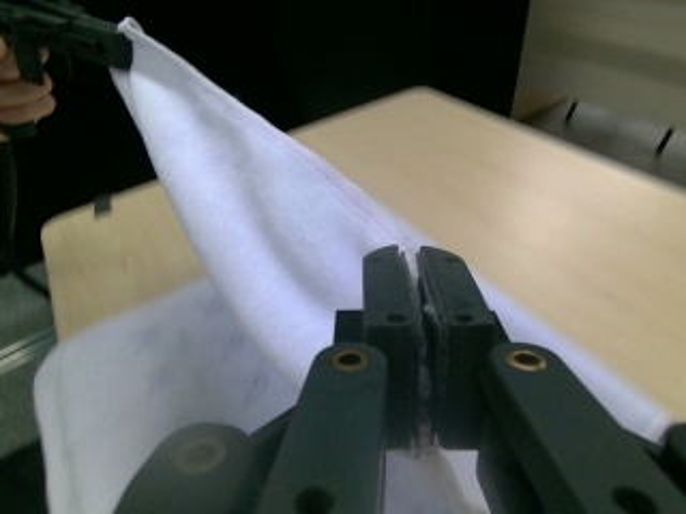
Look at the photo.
Give me the depth of the surface at (28, 315). I need it in inches. Round it. It's 62 inches away.
Distance of the surface at (63, 378) from the lens in inches? Round it. Close to 16 inches.
At what distance from the camera does the surface at (129, 339) appear in inches? Round it. I'd estimate 17 inches.
The surface at (479, 183) or the surface at (22, 403): which one is farther away from the camera? I'd go with the surface at (22, 403).
Report the depth value at the surface at (558, 114). I need it in inches. Round it. About 81 inches from the camera.
Please verify whether the lens is less than 8 inches from the surface at (200, 283). True or false? False
